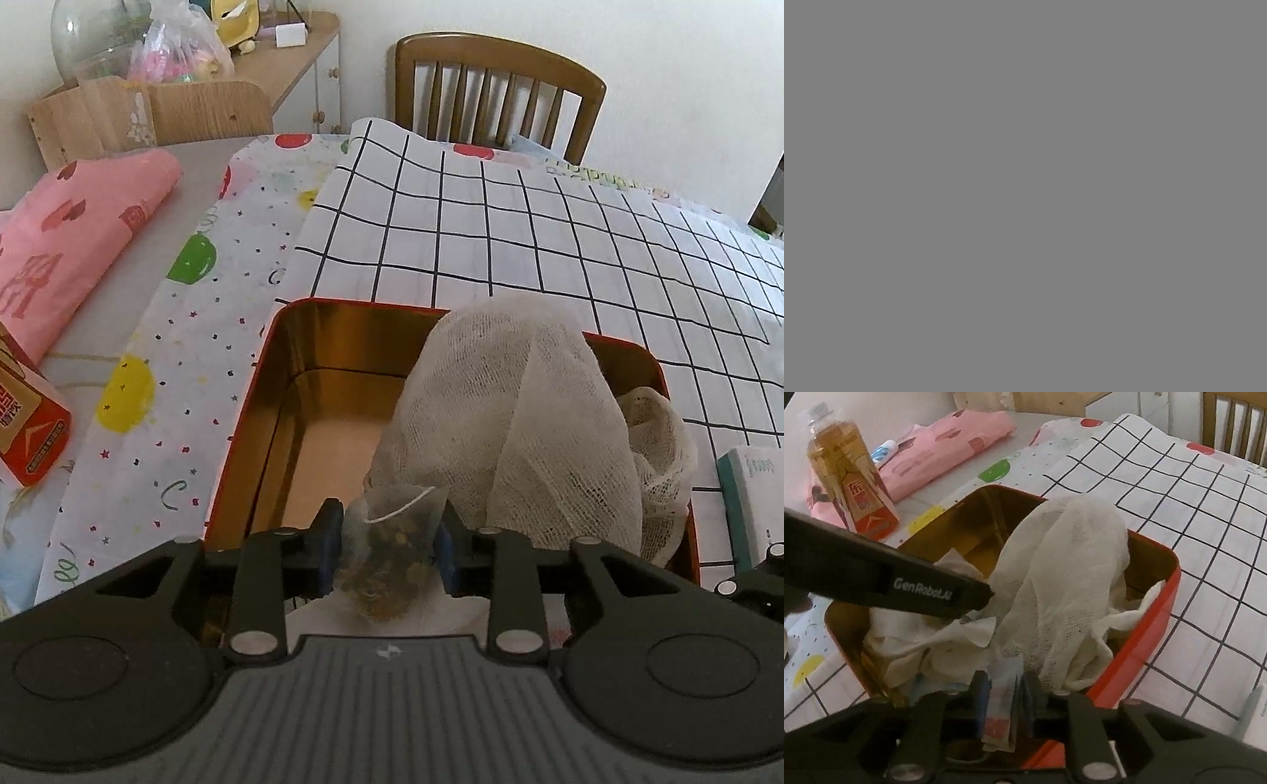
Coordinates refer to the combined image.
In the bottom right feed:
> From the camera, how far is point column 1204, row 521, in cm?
29.1 centimeters
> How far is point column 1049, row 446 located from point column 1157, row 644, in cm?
32.9 centimeters
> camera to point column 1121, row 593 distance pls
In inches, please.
7.6 inches
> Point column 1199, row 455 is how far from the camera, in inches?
14.7 inches
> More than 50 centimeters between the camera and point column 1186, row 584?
no
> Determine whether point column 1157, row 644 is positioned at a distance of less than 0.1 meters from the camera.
no
